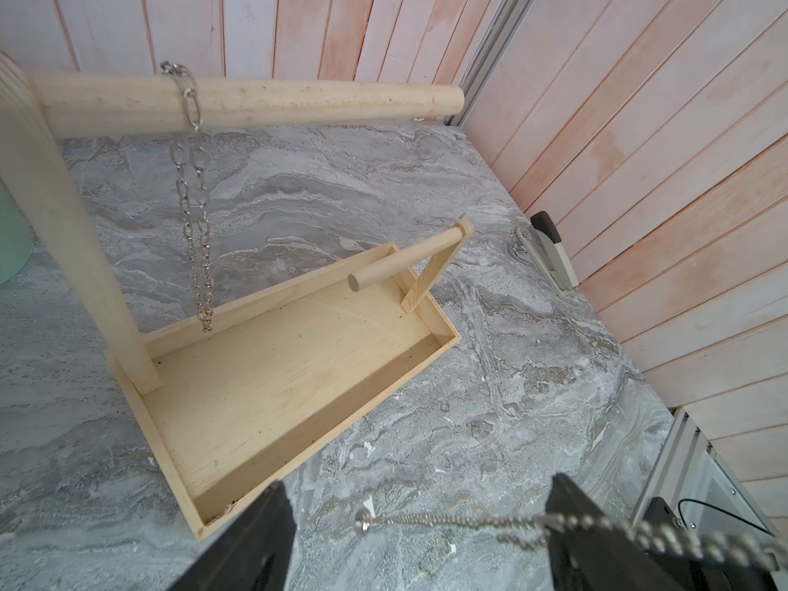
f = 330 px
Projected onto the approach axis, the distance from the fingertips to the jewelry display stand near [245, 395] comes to 173 mm.
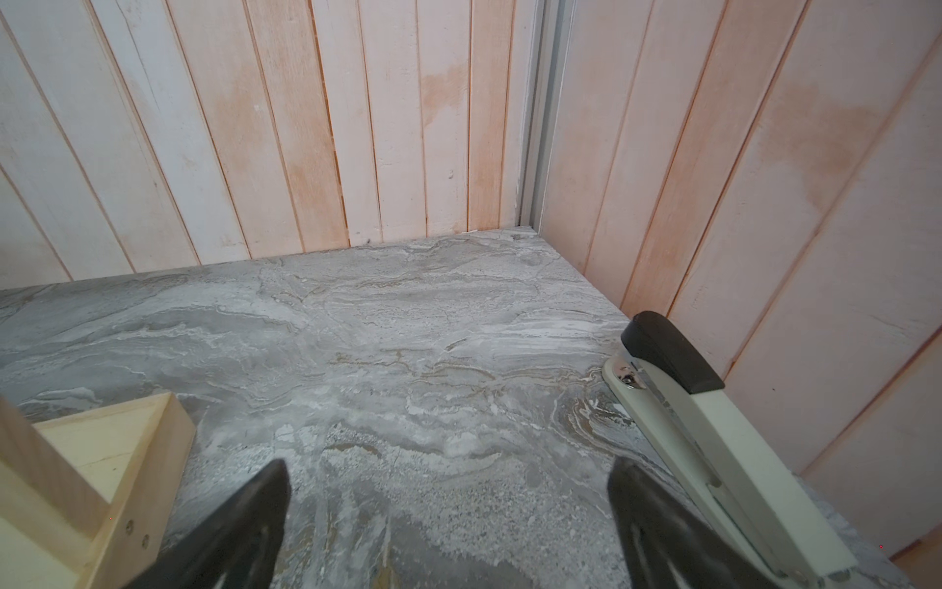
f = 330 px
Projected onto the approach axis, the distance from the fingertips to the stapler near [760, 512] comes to 40 mm.
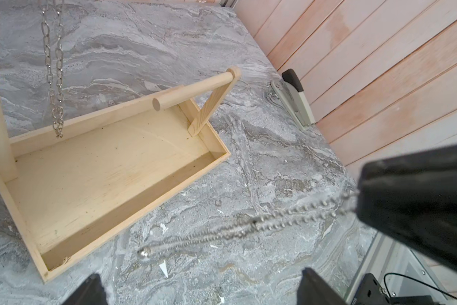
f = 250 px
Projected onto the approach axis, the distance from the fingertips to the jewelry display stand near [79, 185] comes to 198 mm.
